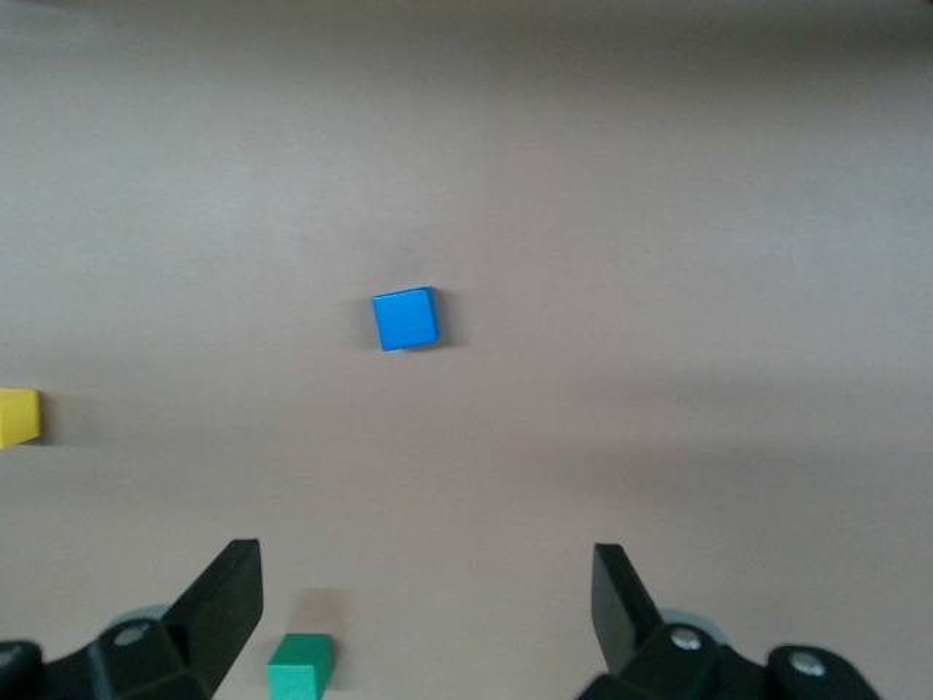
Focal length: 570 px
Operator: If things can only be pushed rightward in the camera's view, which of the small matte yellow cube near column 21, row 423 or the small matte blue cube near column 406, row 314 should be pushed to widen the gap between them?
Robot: the small matte blue cube
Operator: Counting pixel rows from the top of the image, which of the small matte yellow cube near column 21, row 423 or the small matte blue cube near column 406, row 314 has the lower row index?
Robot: the small matte blue cube
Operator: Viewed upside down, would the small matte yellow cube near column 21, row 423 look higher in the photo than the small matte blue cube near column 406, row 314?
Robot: yes
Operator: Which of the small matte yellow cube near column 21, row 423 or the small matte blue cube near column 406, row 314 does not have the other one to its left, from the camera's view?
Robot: the small matte yellow cube
